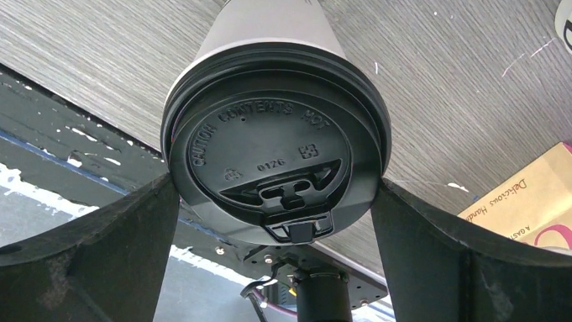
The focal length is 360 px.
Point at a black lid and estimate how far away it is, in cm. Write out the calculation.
Location: (276, 121)
Edges: (162, 143), (389, 143)
Size in pixels = 389 - 162 = 227 px
True size ≈ 8.2 cm
Depth = focal length × true size / size in pixels = 360 × 8.2 / 227 = 13.0 cm
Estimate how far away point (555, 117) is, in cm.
29.2
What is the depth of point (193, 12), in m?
0.228
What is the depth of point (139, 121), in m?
0.286
